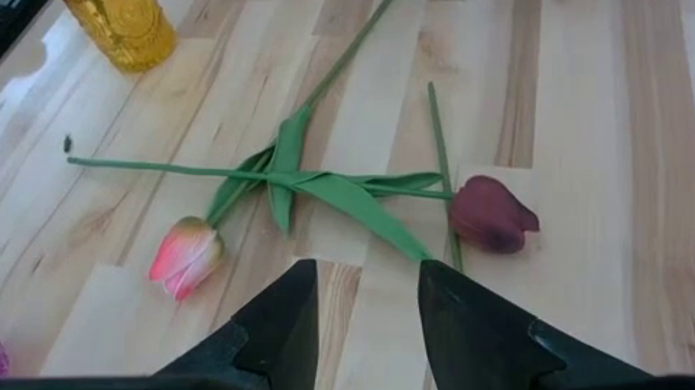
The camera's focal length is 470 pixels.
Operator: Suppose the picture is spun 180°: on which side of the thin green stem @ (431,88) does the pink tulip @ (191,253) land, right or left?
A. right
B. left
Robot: A. right
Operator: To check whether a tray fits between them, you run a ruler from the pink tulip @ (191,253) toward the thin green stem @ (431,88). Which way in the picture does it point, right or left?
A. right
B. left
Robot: A. right
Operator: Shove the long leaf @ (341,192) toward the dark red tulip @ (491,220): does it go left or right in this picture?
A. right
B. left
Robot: A. right
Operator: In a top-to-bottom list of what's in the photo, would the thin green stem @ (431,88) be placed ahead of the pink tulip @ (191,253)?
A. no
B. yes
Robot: B. yes
